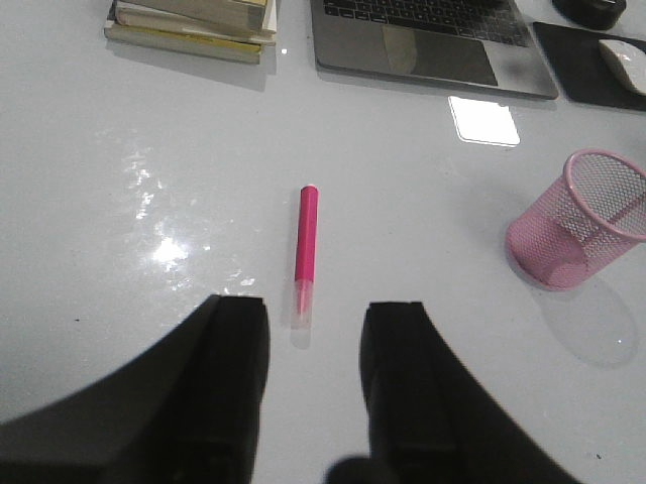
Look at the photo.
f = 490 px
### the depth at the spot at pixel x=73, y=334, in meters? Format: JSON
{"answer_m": 0.34}

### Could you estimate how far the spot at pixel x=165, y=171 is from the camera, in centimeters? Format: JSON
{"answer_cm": 43}

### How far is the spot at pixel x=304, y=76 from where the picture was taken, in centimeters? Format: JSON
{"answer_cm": 54}

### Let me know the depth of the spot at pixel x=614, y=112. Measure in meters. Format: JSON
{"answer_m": 0.63}

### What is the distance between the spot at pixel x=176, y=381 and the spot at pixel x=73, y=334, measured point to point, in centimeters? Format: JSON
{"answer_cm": 30}

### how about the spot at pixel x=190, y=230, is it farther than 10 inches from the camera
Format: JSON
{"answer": true}

